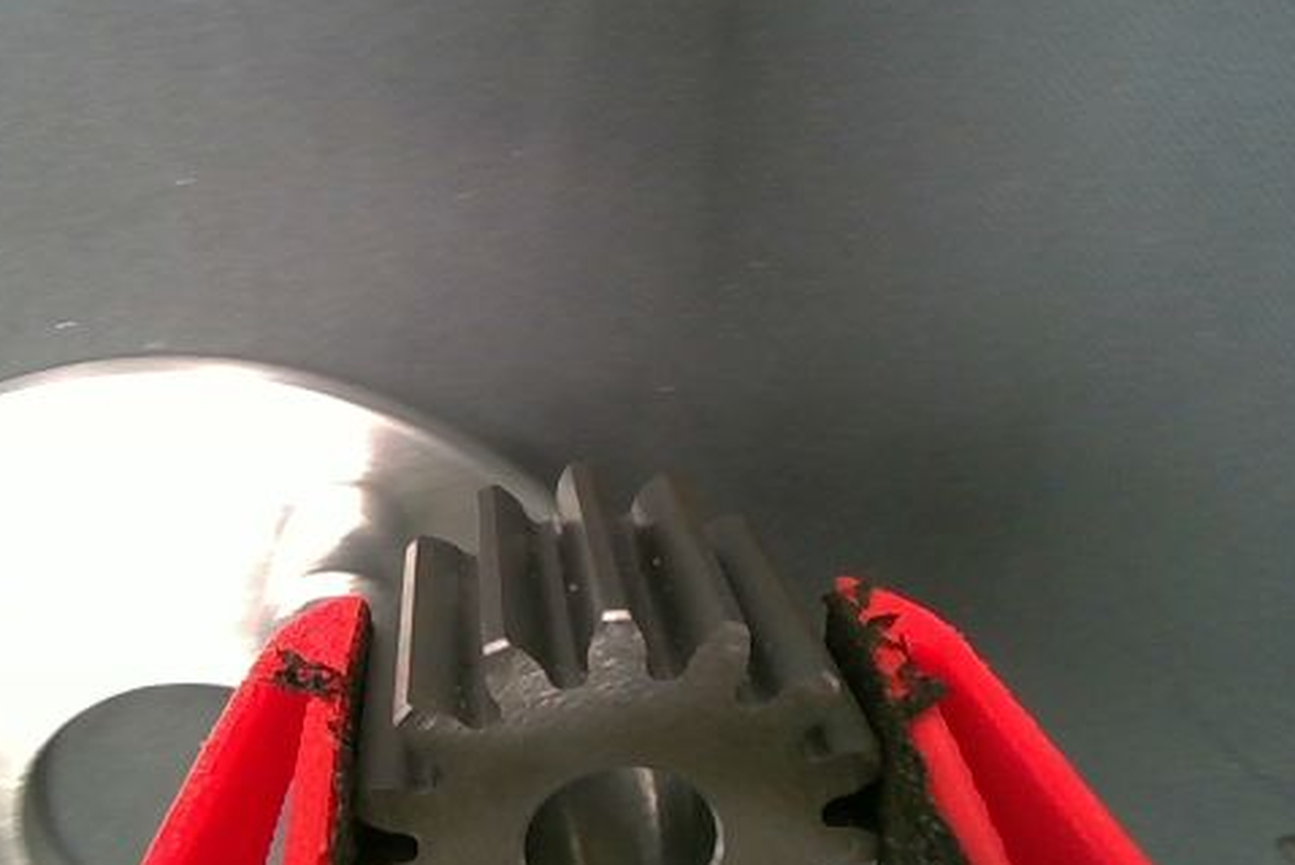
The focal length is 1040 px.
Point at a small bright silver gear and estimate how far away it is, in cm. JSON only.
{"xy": [629, 725], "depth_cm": 7.5}
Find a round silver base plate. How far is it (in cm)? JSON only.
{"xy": [88, 535], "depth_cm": 13.4}
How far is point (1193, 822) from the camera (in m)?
0.17
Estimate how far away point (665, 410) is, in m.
0.14
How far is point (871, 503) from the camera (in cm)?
14.7
